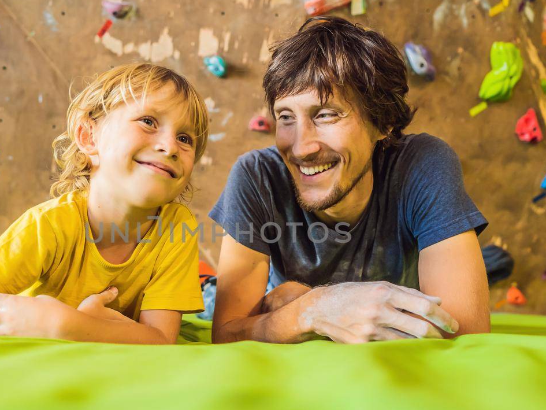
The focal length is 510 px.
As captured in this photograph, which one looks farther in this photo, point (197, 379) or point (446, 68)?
point (446, 68)

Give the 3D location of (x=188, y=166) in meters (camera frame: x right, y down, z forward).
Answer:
(-0.18, -0.08, 1.07)

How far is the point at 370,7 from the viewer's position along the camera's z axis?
2322mm

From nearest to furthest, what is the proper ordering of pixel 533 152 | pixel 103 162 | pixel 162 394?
pixel 162 394 → pixel 103 162 → pixel 533 152

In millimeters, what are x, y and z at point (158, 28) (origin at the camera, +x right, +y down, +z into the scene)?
(-499, -758, 2205)

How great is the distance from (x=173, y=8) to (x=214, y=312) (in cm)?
162

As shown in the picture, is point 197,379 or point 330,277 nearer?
point 197,379

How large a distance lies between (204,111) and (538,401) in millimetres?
922

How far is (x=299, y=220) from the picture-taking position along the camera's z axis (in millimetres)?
1183

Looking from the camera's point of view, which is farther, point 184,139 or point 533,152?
point 533,152

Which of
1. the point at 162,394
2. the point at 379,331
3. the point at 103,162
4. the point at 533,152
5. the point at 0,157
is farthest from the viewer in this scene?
the point at 533,152

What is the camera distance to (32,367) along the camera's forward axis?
414 mm

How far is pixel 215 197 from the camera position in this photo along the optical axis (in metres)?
2.25

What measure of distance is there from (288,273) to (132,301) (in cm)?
37

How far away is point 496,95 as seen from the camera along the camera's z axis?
7.83 ft

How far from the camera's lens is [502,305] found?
8.12ft

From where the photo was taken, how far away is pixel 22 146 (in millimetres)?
2114

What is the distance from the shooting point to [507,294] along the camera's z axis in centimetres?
247

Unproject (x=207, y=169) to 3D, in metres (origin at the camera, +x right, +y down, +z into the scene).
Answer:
(-0.29, -0.15, 2.25)

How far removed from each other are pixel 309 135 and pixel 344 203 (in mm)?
164

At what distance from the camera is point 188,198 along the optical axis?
5.64ft

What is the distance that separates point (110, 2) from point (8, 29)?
45 centimetres

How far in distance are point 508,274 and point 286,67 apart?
1.73m
